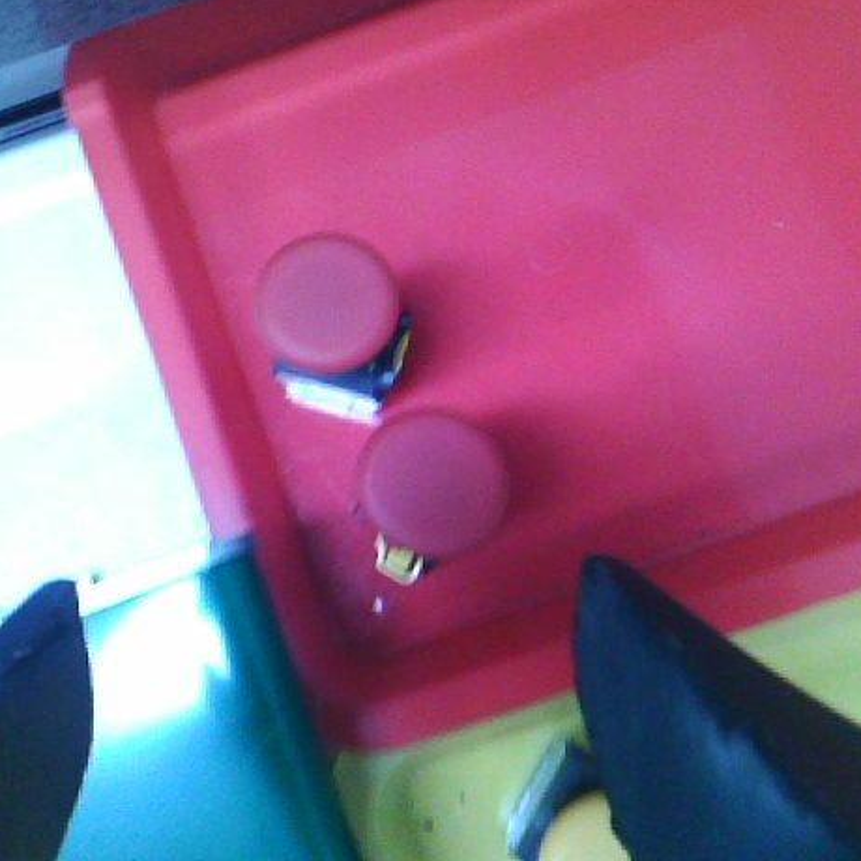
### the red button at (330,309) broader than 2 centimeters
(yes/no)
Yes

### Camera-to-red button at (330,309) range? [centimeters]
23.6 centimeters

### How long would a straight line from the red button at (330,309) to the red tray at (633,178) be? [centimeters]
14.0 centimeters

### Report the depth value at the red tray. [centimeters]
31.5 centimeters

